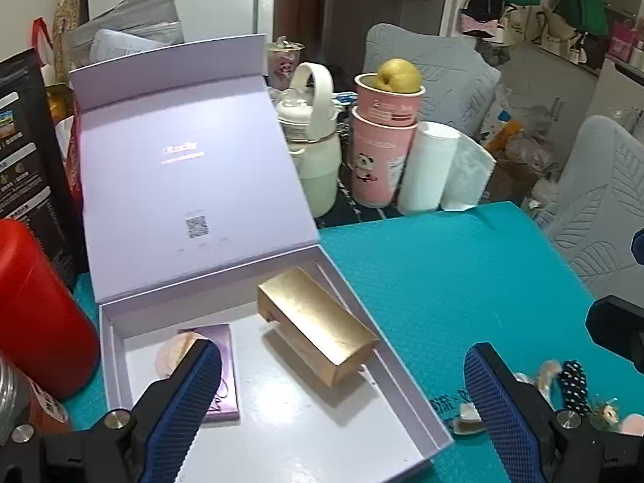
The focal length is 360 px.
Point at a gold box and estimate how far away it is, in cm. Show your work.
Pixel: (316, 326)
Edges: (289, 347), (336, 298)
Size in the image = sqrt((336 - 289)**2 + (347 - 298)**2) = 68 px
Physical size ~ 5.7 cm
Distance = focal length * physical size / size in the image = 360 * 5.7 / 68 = 30.2 cm
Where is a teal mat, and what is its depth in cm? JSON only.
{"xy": [458, 271], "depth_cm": 42.0}
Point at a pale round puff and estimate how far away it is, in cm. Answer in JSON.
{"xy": [170, 352], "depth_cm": 27.9}
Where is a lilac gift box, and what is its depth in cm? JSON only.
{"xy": [417, 407], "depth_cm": 25.2}
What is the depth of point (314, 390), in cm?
29.7
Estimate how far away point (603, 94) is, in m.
1.245
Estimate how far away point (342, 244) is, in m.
0.428
